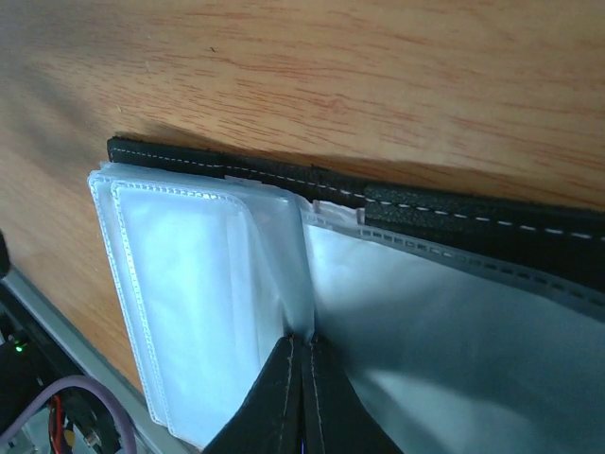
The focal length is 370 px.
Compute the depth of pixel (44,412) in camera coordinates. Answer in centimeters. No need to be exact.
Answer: 30
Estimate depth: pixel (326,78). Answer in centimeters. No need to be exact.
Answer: 7
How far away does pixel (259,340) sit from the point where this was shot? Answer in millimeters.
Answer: 92
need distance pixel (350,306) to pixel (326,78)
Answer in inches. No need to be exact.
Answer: 2
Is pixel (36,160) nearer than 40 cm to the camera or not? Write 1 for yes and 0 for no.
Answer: 1
